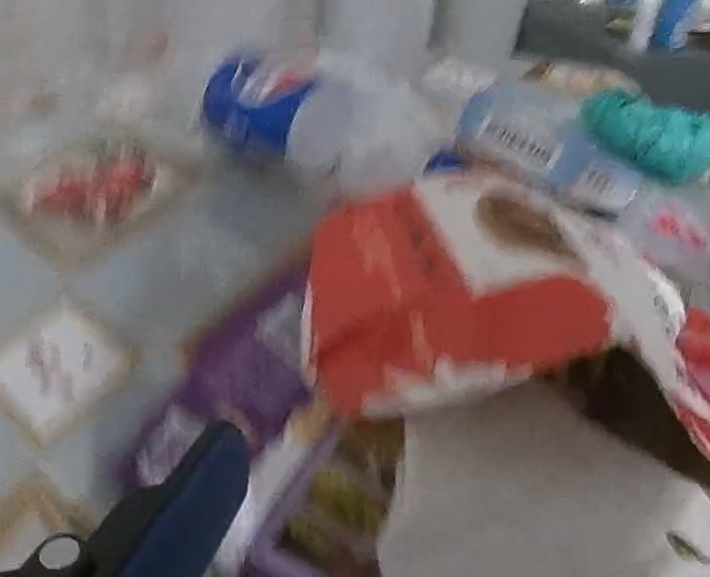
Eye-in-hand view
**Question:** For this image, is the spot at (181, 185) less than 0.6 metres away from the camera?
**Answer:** yep

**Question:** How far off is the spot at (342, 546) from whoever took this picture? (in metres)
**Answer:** 0.190

